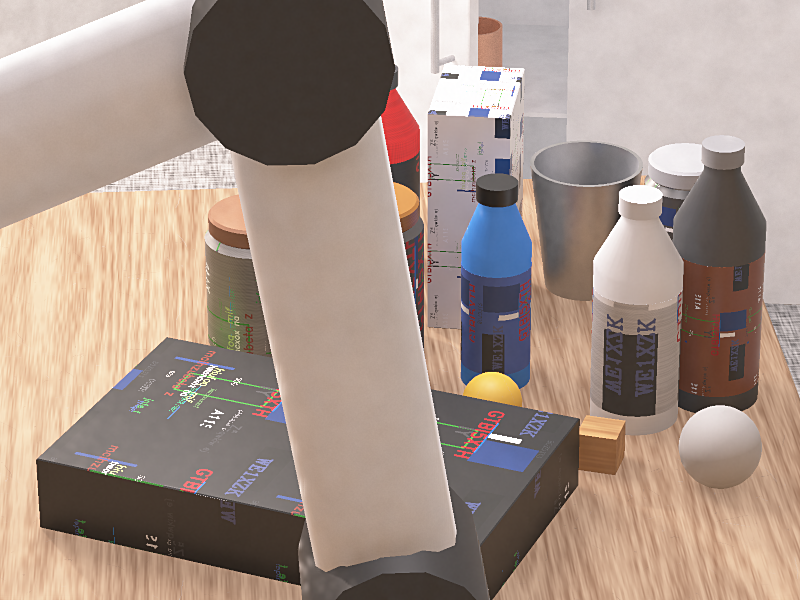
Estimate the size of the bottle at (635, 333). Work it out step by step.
True span: about 17.9 cm
Endpoints: (633, 434), (640, 185)
Apparent span = sqrt((640 - 633)^2 + (434 - 185)^2) = 249 px
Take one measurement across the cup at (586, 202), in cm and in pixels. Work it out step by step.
True span: about 12.4 cm
Endpoints: (586, 141), (586, 300)
Apparent span = 300 - 141 = 159 px
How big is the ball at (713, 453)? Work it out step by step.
True span: about 5.6 cm
Endpoints: (691, 476), (749, 418)
Apparent span = sqrt((749 - 691)^2 + (476 - 418)^2) = 82 px
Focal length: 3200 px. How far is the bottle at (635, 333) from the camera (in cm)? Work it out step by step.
Depth = focal length * true span / apparent span = 3200 * 17.9 / 249 = 230.0 cm
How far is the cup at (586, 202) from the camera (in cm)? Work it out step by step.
Depth = focal length * true span / apparent span = 3200 * 12.4 / 159 = 249.6 cm
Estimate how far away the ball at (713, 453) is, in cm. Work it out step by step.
Depth = focal length * true span / apparent span = 3200 * 5.6 / 82 = 218.5 cm
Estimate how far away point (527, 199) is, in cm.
261.5
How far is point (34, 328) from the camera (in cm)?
241.3
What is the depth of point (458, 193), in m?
2.357
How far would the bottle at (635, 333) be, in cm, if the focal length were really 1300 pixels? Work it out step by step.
Depth = focal length * true span / apparent span = 1300 * 17.9 / 249 = 93.5 cm
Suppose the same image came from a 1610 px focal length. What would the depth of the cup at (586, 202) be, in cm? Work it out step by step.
Depth = focal length * true span / apparent span = 1610 * 12.4 / 159 = 125.6 cm
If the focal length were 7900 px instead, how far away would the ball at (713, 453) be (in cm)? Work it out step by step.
Depth = focal length * true span / apparent span = 7900 * 5.6 / 82 = 539.5 cm
